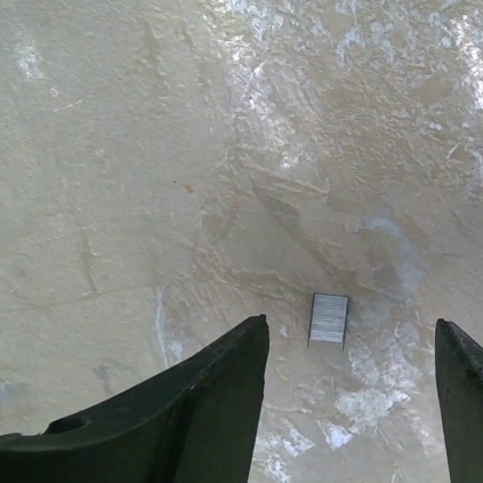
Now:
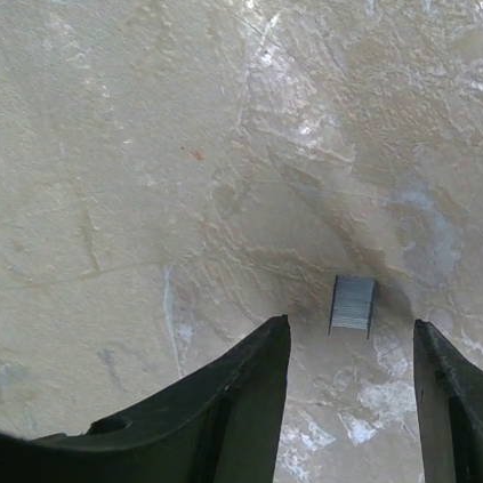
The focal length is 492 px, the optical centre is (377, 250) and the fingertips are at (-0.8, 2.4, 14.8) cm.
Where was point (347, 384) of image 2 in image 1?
[325, 392]
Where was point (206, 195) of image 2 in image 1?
[195, 224]
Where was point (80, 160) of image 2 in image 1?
[81, 193]
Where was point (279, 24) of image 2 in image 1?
[261, 74]
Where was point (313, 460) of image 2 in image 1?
[294, 465]
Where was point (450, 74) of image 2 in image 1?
[412, 116]
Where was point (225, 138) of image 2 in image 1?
[213, 173]
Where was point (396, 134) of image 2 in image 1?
[366, 168]
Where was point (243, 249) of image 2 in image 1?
[230, 271]
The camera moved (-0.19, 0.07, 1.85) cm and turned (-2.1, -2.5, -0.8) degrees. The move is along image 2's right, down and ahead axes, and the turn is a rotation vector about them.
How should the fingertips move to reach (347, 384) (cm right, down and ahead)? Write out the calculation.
Match in image 1: (325, 392)
Lens distortion: small
Corrected for the turn = (325, 392) rotated by (2.1, 2.5, 0.8) degrees = (345, 372)
Disparity in y = 372 − 384 = -12 px
Pixels from centre = 372 − 250 = 122 px
Depth = (focal length × move down − pixels from centre × move ahead) ÷ disparity = (492 × 0.07 − 122 × 1.85) ÷ (-12) = (34.44 − 225.7) ÷ (-12) = -191.26 ÷ (-12) = 15.9 cm
Right of the camera = (x − centre x) × depth ÷ focal length = (347 − 377) × 15.9 ÷ 492 = -1.0 cm
Down from the camera = (y − centre y) × depth ÷ focal length = (384 − 250) × 15.9 ÷ 492 = 4.3 cm
From the fingertips = (right, down, depth) − fingertips = (-1.0, 4.3, 15.9) − (-0.8, 2.4, 14.8) = (-0.2, 1.9, 1.1) cm
Between the fingers? no
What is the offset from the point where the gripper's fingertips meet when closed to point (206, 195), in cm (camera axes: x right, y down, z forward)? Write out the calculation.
Match in image 1: (195, 224)
Lens distortion: small
Corrected for the turn = (195, 224) rotated by (2.1, 2.5, 0.8) degrees = (219, 204)
Disparity in x = 219 − 206 = 13 px
Pixels from centre = 219 − 377 = -158 px
Depth = (focal length × move right − pixels from centre × move ahead) ÷ disparity = (492 × (-0.19) − (-158) × 1.85) ÷ 13 = (-93.48 − (-292.3)) ÷ 13 = 198.82 ÷ 13 = 15.3 cm
Right of the camera = (x − centre x) × depth ÷ focal length = (206 − 377) × 15.3 ÷ 492 = -5.3 cm
Down from the camera = (y − centre y) × depth ÷ focal length = (195 − 250) × 15.3 ÷ 492 = -1.7 cm
From the fingertips = (right, down, depth) − fingertips = (-5.3, -1.7, 15.3) − (-0.8, 2.4, 14.8) = (-4.5, -4.1, 0.5) cm
Between the fingers? no
